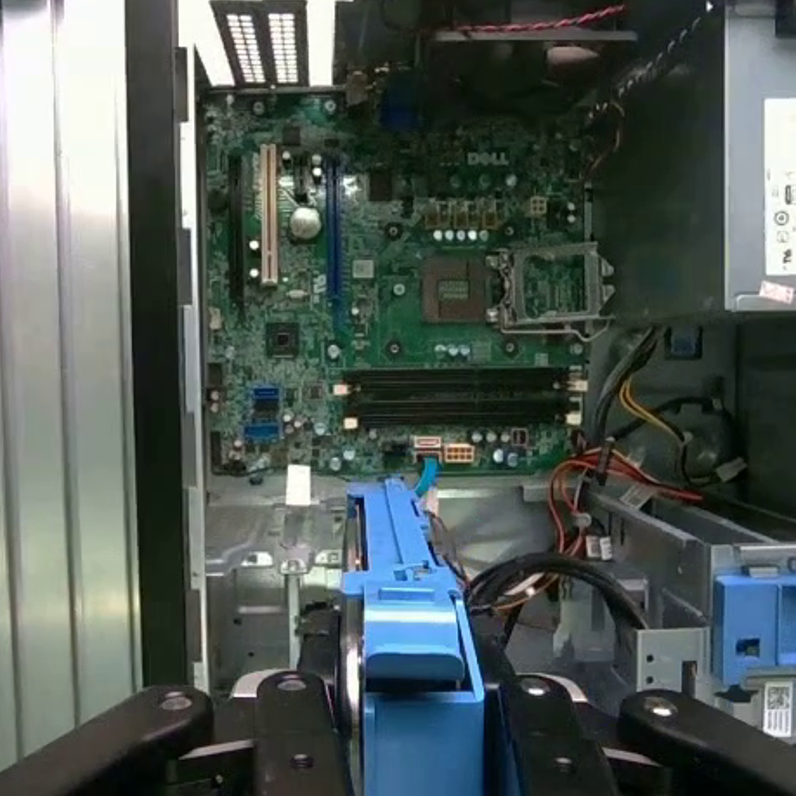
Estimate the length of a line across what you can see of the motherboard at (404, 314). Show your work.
Actual span ≈ 22.3 cm
Opposite edges: (403, 116), (406, 467)
Span in pixels = √((406 − 403)² + (467 − 116)²) = 351 px
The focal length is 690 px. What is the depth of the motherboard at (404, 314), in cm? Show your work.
Distance from the camera = focal length × actual span / span in pixels = 690 × 22.3 / 351 = 43.8 cm
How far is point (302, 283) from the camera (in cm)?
43.7
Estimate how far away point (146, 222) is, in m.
0.279
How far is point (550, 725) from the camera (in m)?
0.100
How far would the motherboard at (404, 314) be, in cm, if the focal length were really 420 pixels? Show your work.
Distance from the camera = focal length × actual span / span in pixels = 420 × 22.3 / 351 = 26.7 cm
